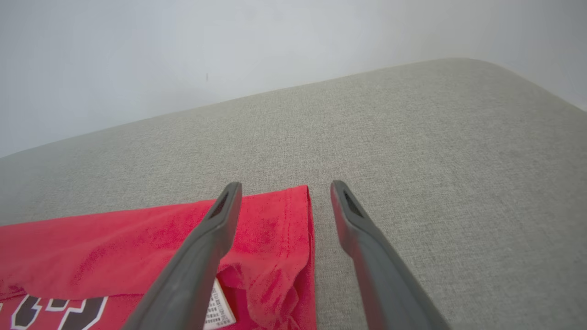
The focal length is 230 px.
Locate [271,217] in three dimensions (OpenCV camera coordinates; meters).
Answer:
(-0.016, 0.026, 0.164)

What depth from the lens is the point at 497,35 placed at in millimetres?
423

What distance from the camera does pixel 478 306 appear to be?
0.367 ft

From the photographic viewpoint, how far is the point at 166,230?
16.7 cm

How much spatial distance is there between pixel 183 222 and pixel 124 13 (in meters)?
0.476

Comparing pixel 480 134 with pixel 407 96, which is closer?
pixel 480 134

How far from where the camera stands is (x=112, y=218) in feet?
0.629

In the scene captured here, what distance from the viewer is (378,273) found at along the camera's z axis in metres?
0.067

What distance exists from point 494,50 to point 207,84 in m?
0.605

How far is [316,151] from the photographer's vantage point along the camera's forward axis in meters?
0.213

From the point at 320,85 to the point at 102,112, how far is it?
541mm

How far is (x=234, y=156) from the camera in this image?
230 millimetres

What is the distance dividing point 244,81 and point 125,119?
32.1cm

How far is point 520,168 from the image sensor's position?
0.529 ft

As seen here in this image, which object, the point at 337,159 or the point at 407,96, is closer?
the point at 337,159

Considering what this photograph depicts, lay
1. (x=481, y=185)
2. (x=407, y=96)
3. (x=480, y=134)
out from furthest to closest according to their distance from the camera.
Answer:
(x=407, y=96)
(x=480, y=134)
(x=481, y=185)

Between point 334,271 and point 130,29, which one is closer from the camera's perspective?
point 334,271

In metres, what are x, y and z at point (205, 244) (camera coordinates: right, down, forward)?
(-0.029, 0.021, 0.074)

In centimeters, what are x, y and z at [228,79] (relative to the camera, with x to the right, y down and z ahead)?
(-14.1, -22.2, 48.7)

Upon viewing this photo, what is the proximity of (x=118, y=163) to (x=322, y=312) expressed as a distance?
0.939 feet

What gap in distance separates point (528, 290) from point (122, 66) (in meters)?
0.673

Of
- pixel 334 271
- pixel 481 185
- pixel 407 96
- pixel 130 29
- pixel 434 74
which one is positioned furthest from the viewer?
pixel 130 29

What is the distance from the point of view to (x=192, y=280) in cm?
6.3
